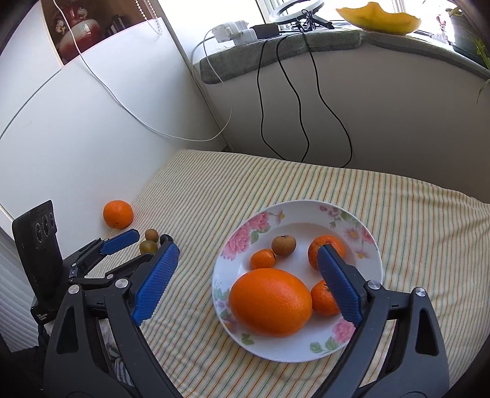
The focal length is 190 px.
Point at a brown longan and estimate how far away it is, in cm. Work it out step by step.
Position in the image: (284, 245)
Endpoints: (271, 246), (296, 246)
Size in pixels = 296 - 271 = 25 px
True size: about 2.7 cm
Distance from the camera = focal length * true size / size in pixels = 190 * 2.7 / 25 = 20.5 cm
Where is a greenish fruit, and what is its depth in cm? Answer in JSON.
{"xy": [148, 246], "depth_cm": 26.1}
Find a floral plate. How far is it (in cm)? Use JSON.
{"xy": [352, 220], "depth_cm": 17.3}
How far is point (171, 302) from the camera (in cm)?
20.6
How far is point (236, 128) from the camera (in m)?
0.520
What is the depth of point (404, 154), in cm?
29.7
